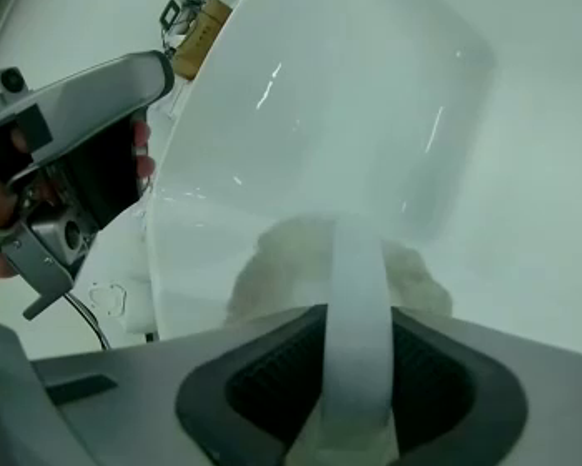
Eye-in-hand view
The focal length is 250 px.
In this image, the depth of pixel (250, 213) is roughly 45.1 cm.
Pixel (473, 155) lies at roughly 38.3 cm from the camera.
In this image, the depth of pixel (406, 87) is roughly 40.7 cm.
